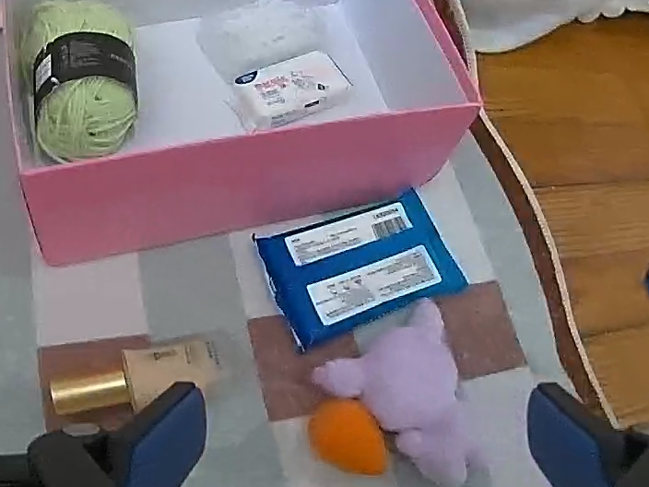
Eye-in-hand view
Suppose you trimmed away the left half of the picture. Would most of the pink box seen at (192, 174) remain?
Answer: no
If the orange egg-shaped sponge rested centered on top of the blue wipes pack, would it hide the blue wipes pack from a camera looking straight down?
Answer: no
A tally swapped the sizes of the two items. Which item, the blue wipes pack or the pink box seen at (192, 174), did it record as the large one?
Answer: the blue wipes pack
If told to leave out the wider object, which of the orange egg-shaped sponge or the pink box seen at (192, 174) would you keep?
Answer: the orange egg-shaped sponge
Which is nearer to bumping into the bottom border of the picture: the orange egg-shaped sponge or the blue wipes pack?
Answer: the orange egg-shaped sponge
